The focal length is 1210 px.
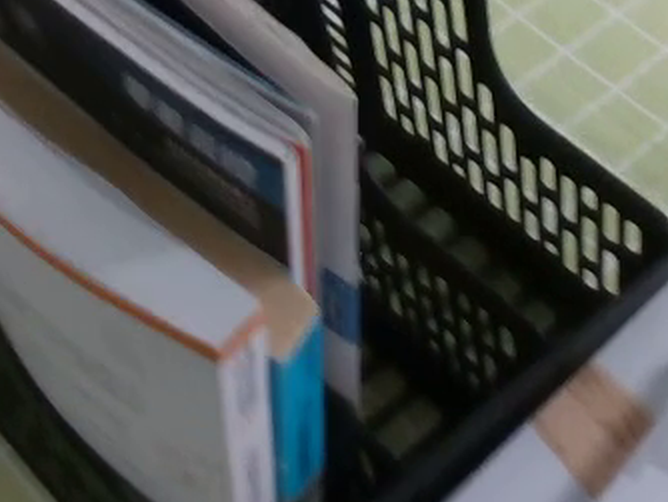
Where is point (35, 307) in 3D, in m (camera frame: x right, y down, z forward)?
(-0.086, 0.016, 0.361)

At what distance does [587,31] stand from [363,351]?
0.242 metres

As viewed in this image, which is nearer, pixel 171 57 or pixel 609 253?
pixel 171 57

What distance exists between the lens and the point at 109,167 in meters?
0.341

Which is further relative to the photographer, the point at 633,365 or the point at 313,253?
the point at 633,365

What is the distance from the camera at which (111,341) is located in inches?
12.96

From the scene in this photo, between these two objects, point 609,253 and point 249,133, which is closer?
point 249,133

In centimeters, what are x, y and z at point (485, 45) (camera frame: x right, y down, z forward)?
(6.5, -9.0, 52.2)

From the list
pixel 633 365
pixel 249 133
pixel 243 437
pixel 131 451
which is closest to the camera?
pixel 249 133

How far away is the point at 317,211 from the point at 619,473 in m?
0.228

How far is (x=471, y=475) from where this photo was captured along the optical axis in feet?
1.604

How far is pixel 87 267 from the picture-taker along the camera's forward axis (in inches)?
11.72

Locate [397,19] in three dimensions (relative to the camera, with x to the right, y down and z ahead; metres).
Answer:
(0.029, -0.108, 0.562)

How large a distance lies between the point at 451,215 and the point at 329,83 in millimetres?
335

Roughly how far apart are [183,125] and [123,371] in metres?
0.078

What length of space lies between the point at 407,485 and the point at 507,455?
0.203ft

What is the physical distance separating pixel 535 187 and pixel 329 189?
26.7cm

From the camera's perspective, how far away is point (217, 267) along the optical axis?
1.052 ft

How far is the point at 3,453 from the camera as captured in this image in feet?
1.931

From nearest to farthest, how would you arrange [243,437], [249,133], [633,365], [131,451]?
[249,133] < [243,437] < [131,451] < [633,365]

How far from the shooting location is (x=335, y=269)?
0.360 metres

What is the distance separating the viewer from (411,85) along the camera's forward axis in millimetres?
586

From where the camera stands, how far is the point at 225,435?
33.1 cm
